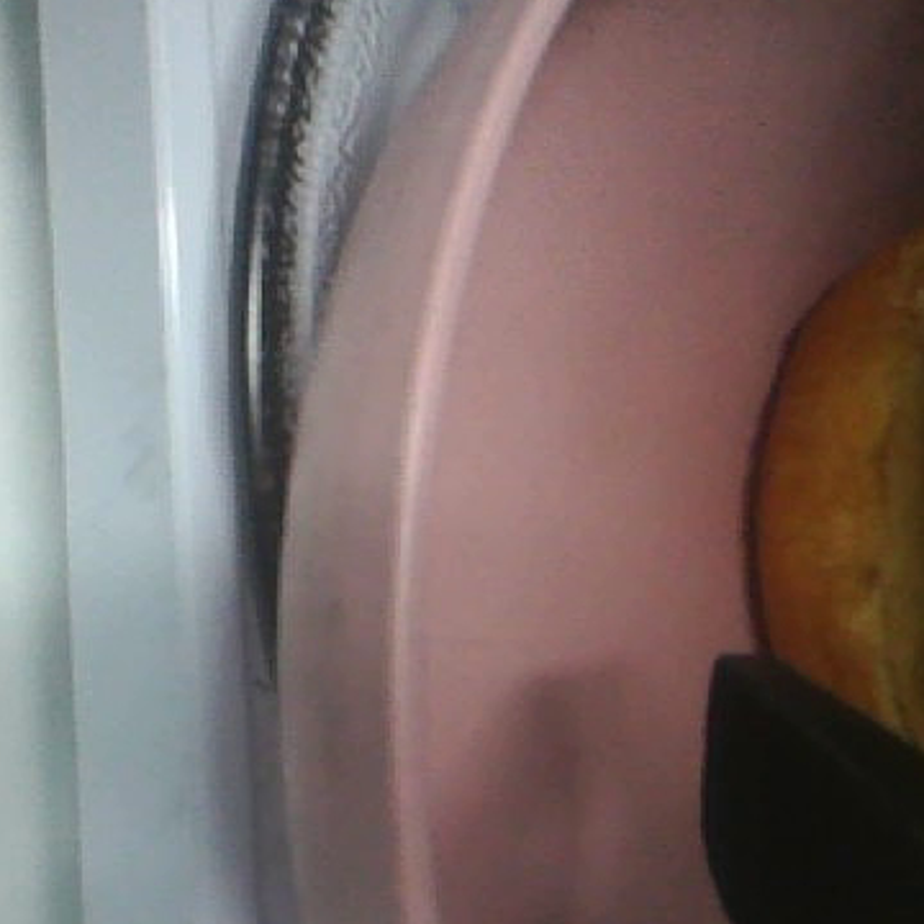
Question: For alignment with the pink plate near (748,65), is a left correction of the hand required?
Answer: No

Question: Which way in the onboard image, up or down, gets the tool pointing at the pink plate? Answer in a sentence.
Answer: To point right at the pink plate, the image-frame shift for the gripper is up.

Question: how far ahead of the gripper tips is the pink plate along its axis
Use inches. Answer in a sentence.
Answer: Depth-wise, along the approach, the pink plate lies in front of the fingers by 2.9 in.

